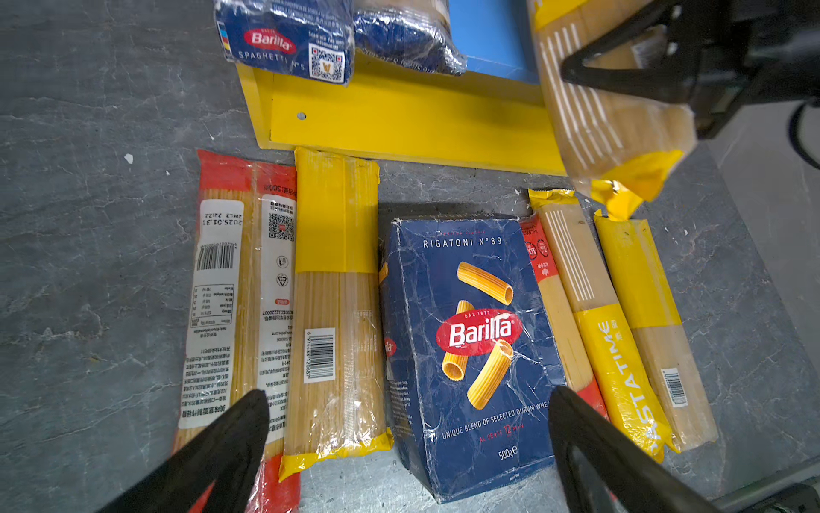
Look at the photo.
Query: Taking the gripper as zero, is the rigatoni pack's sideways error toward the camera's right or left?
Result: right
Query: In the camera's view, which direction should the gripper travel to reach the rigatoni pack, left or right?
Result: right
